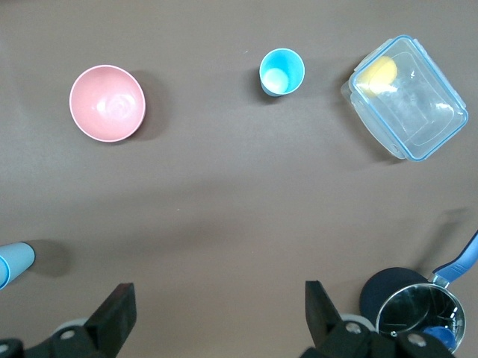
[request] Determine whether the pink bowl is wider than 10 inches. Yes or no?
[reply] no
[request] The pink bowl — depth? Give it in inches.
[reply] 21.6 inches
